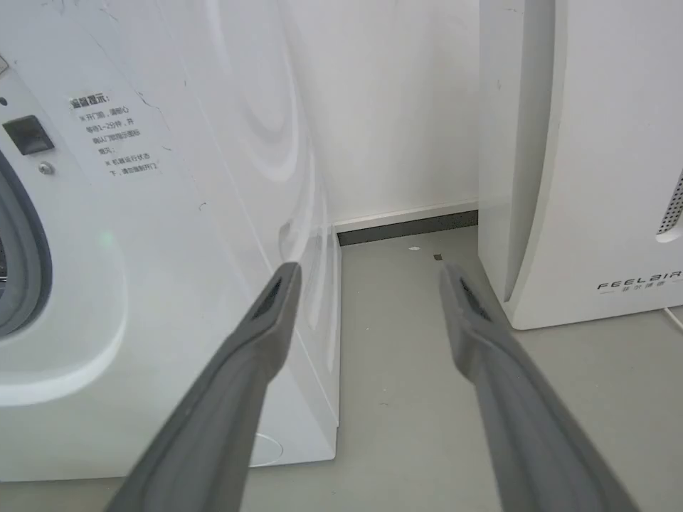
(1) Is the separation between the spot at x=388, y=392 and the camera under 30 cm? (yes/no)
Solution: no
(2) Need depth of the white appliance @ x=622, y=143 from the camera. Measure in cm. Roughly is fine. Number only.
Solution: 35
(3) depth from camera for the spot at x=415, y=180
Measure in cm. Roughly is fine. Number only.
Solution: 77
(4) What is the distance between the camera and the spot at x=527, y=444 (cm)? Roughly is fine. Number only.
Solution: 6
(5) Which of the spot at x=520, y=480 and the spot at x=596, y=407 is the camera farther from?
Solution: spot at x=596, y=407
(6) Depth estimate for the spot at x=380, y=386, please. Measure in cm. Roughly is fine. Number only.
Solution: 57
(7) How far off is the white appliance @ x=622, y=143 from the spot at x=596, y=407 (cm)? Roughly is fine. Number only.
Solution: 35
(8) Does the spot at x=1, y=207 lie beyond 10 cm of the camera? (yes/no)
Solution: yes
